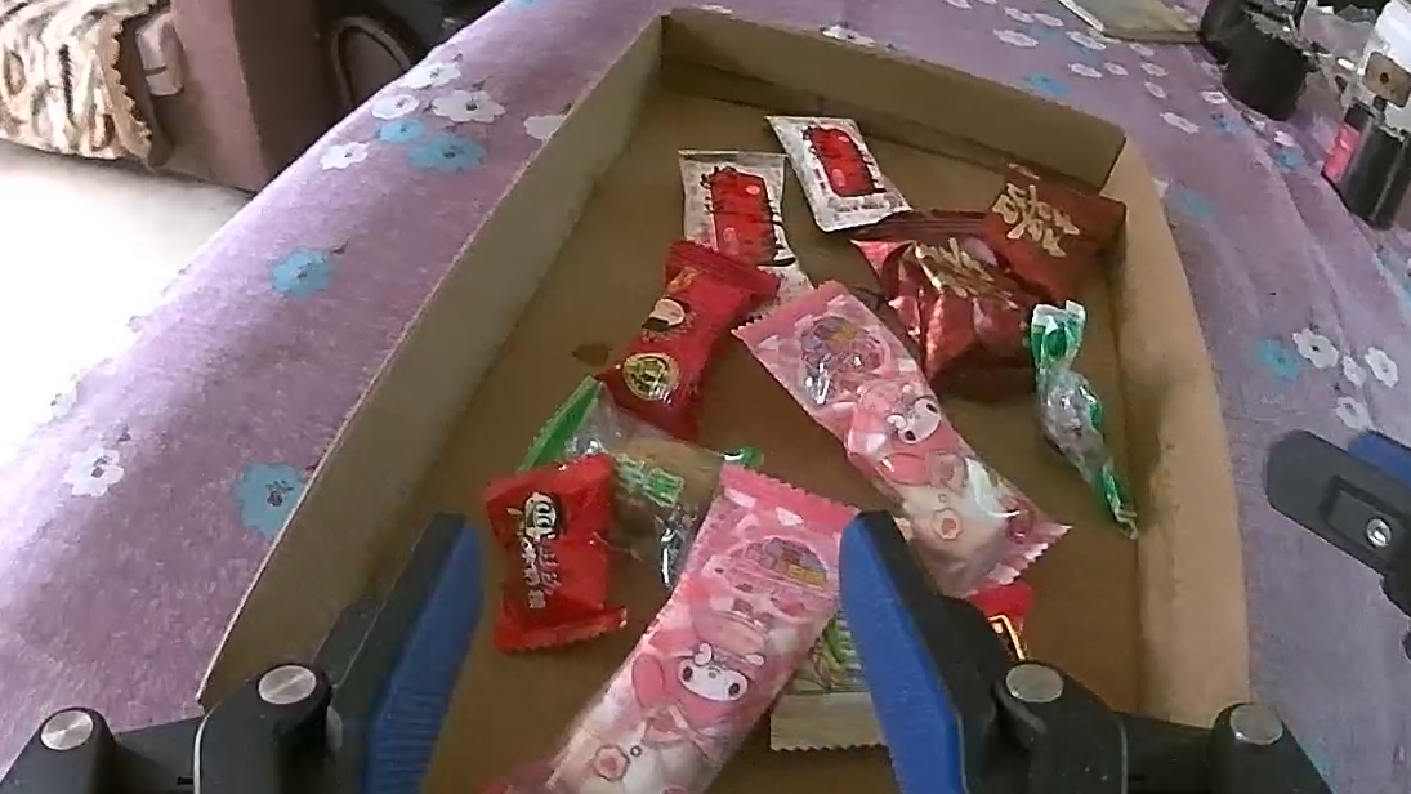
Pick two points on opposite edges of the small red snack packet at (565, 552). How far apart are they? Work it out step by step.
True size ≈ 2.4 cm
Edge pixels: (503, 557), (611, 549)
Size in the image = √((611 − 503)² + (557 − 549)²) = 108 px
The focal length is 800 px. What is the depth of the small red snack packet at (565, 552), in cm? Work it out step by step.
Distance from the camera = focal length × true size ÷ size in the image = 800 × 2.4 ÷ 108 = 17.8 cm
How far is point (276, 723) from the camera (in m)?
0.07
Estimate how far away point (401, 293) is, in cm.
23.5
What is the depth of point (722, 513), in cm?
17.4
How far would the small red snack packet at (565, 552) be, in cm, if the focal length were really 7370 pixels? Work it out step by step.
Distance from the camera = focal length × true size ÷ size in the image = 7370 × 2.4 ÷ 108 = 163.8 cm
